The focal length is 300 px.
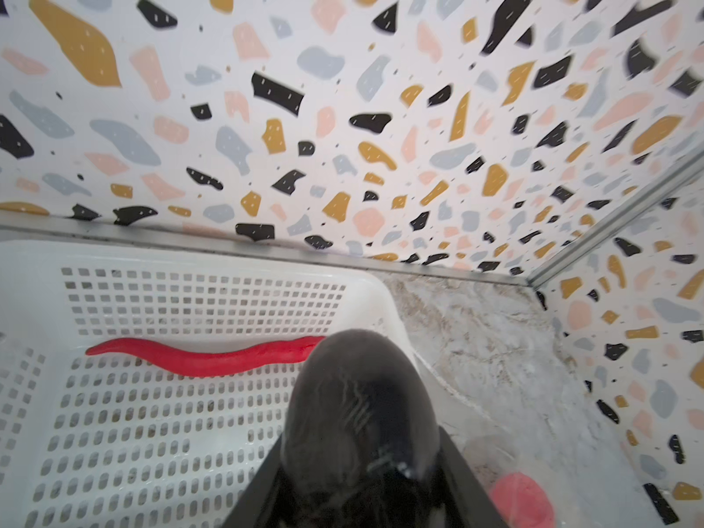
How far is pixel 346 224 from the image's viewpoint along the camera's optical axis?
0.481m

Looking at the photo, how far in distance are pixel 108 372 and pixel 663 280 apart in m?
0.850

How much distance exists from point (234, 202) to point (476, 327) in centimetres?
44.4

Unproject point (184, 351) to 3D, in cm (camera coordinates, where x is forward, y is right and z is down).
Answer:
(30.4, -17.1, 8.4)

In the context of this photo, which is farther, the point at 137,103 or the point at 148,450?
the point at 137,103

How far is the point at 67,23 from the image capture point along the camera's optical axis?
25.0 centimetres

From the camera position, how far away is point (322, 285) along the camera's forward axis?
0.334 meters

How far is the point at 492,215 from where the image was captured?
1.755 ft

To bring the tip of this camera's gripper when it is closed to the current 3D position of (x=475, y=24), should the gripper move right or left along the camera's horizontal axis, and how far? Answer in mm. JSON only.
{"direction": "right", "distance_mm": 123}

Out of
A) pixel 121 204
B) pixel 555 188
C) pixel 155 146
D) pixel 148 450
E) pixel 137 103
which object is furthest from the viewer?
pixel 555 188

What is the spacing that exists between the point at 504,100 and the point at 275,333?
0.392m

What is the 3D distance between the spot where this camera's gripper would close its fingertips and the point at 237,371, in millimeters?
265

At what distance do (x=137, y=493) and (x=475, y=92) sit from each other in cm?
50.5

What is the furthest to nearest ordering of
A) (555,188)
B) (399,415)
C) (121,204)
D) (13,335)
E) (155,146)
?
1. (555,188)
2. (121,204)
3. (155,146)
4. (13,335)
5. (399,415)

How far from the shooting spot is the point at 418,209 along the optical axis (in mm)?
488

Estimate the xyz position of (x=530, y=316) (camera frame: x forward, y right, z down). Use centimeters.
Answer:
(61.9, 38.1, 10.5)

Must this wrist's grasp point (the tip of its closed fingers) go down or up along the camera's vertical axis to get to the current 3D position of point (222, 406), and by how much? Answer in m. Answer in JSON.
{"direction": "down", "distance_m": 0.084}

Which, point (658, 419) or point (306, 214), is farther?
point (658, 419)

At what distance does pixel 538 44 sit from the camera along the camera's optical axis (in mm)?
331

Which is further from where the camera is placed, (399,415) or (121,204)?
(121,204)

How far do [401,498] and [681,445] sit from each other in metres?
0.748

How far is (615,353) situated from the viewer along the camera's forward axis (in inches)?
22.95

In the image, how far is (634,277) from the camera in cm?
57.0

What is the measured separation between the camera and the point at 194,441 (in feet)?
0.909

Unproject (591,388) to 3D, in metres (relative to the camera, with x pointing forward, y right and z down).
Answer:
(0.611, 0.513, 0.249)

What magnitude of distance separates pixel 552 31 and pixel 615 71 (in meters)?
0.121

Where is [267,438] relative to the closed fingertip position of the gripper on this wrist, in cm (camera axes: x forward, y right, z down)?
(20.8, -8.9, 11.3)
